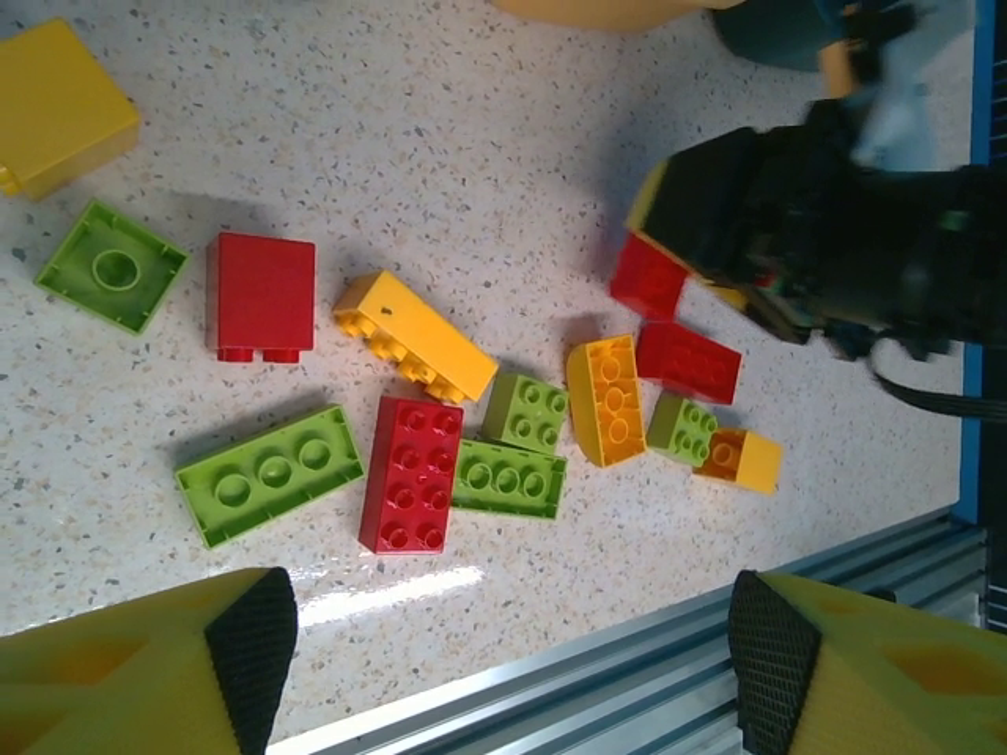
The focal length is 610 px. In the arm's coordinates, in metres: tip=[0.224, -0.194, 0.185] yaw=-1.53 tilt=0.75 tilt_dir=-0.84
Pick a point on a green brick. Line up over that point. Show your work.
Green brick: pixel (268, 475)
Going straight down, the gripper lands at: (258, 458)
Gap right in the image ≈ 0.004 m
Gap up in the image ≈ -0.007 m
Image right, in the arm's axes = (cos(yaw), sin(yaw)) = (cos(-1.53), sin(-1.53)) = (0.041, -0.999)
Image up, in the arm's axes = (-sin(yaw), cos(yaw)) = (0.999, 0.041)
Move = gap right * image right + gap up * image up = 0.004 * (0.041, -0.999) + (-0.007) * (0.999, 0.041) = (-0.007, -0.004) m
Target = tip + move = (0.224, -0.194) + (-0.007, -0.004) = (0.217, -0.198) m
Length of the move = sqrt((-0.007)^2 + (-0.004)^2) = 0.008 m
Lined up to begin with (within 0.02 m)? 0.008 < 0.02, so yes
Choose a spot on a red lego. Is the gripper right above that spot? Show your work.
Red lego: pixel (260, 279)
Going straight down, the gripper lands at: (258, 458)
Gap right in the image ≈ -0.003 m
Gap up in the image ≈ 0.064 m
Image right, in the arm's axes = (cos(yaw), sin(yaw)) = (cos(-1.53), sin(-1.53)) = (0.041, -0.999)
Image up, in the arm's axes = (-sin(yaw), cos(yaw)) = (0.999, 0.041)
Move = gap right * image right + gap up * image up = -0.003 * (0.041, -0.999) + 0.064 * (0.999, 0.041) = (0.064, 0.006) m
Target = tip + move = (0.224, -0.194) + (0.064, 0.006) = (0.288, -0.188) m
Length of the move = sqrt(0.064^2 + 0.006^2) = 0.064 m
Lined up (within 0.02 m)? 0.064 >= 0.02, so no
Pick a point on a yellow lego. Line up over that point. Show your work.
Yellow lego: pixel (403, 331)
Going straight down, the gripper lands at: (258, 458)
Gap right in the image ≈ 0.049 m
Gap up in the image ≈ 0.048 m
Image right, in the arm's axes = (cos(yaw), sin(yaw)) = (cos(-1.53), sin(-1.53)) = (0.041, -0.999)
Image up, in the arm's axes = (-sin(yaw), cos(yaw)) = (0.999, 0.041)
Move = gap right * image right + gap up * image up = 0.049 * (0.041, -0.999) + 0.048 * (0.999, 0.041) = (0.050, -0.047) m
Target = tip + move = (0.224, -0.194) + (0.050, -0.047) = (0.274, -0.241) m
Length of the move = sqrt(0.050^2 + (-0.047)^2) = 0.069 m
Lined up to begin with (within 0.02 m)? 0.069 >= 0.02, so no
